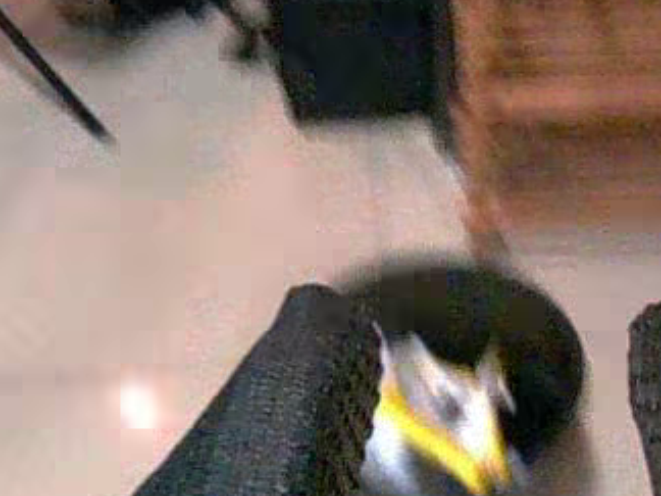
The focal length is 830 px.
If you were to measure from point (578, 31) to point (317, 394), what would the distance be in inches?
38.81

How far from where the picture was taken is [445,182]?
1.156 metres

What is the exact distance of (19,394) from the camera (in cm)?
99.5

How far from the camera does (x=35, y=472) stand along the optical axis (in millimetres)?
931

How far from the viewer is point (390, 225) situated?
1.110m

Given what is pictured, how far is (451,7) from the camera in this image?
1030 millimetres

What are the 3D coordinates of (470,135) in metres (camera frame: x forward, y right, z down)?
(0.936, 0.161, -0.128)

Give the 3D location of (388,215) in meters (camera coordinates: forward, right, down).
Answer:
(1.123, 0.081, -0.044)

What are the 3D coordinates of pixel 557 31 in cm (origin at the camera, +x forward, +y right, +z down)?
(97.5, 27.5, -26.2)

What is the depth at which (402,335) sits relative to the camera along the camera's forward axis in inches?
31.93

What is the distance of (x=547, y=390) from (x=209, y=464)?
28.35 inches

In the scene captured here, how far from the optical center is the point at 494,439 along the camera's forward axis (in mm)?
675

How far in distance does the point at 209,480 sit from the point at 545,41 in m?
0.973

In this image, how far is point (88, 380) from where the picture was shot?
0.996 metres

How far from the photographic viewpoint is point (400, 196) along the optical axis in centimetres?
114.5
